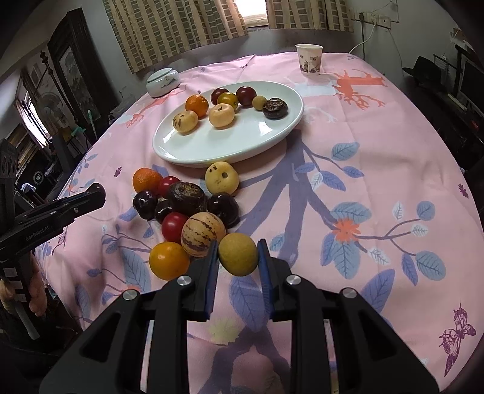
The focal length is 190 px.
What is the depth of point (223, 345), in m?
0.112
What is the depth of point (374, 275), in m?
0.117
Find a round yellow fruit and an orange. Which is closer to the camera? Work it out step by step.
Round yellow fruit: at (237, 249), depth ≈ 10.5 cm
Orange: at (168, 259), depth ≈ 14.7 cm
Compare the depths: 10.5 < 14.7
Answer: round yellow fruit
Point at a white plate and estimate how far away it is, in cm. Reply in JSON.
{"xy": [251, 134], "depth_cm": 26.4}
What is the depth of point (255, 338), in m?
0.116
